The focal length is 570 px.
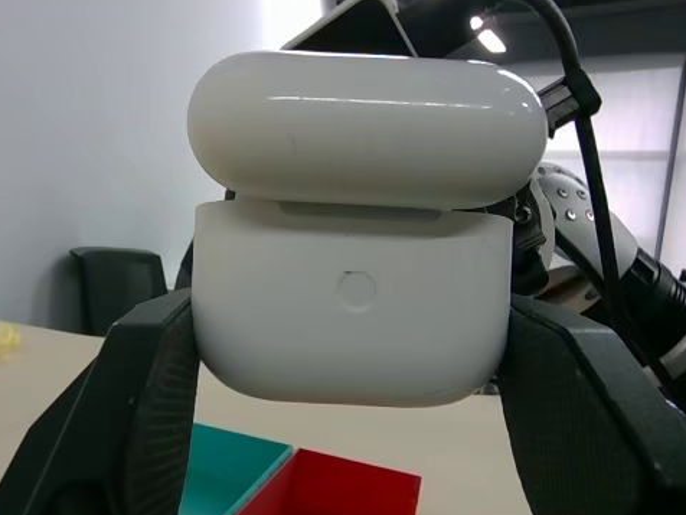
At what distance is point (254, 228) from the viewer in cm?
8.7

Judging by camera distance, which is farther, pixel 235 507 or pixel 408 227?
pixel 235 507

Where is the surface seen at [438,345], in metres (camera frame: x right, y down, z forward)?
(0.014, 0.013, 0.087)

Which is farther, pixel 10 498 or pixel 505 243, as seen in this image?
pixel 505 243

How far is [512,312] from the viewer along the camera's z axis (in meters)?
0.09

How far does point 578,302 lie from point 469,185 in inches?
8.40

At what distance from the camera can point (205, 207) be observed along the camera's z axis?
0.09 metres

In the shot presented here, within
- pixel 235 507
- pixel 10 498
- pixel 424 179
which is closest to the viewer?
pixel 10 498

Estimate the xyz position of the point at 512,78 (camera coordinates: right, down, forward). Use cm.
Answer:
(2.3, -2.5, 8.1)

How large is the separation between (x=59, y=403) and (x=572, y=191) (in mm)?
255

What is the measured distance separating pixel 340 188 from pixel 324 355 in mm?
26

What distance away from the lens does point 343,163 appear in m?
0.08

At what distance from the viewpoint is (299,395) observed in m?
0.09

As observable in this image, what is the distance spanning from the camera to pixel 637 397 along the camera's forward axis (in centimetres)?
6.6

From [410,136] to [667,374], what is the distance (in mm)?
272

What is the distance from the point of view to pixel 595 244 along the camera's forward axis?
261 millimetres

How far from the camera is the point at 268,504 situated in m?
0.31

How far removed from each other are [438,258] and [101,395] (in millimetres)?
51

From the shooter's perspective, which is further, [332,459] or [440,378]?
[332,459]

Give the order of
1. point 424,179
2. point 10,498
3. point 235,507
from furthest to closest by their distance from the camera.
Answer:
point 235,507 → point 424,179 → point 10,498

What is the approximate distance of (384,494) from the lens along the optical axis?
1.102 ft

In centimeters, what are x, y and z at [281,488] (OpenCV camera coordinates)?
(-3.6, 13.7, 33.0)

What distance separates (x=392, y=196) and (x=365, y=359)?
0.082 ft
